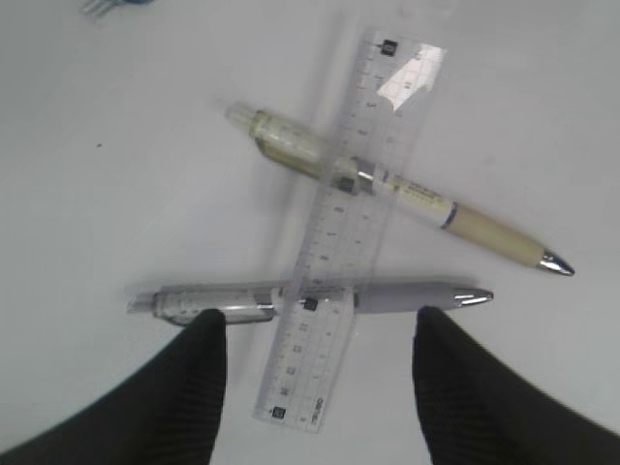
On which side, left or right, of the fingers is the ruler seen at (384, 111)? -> right
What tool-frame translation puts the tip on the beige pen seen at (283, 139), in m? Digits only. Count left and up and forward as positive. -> [+0.014, +0.034, +0.082]
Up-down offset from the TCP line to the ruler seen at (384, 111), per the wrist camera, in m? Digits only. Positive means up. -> +0.045
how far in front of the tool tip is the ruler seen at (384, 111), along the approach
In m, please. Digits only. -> 0.084
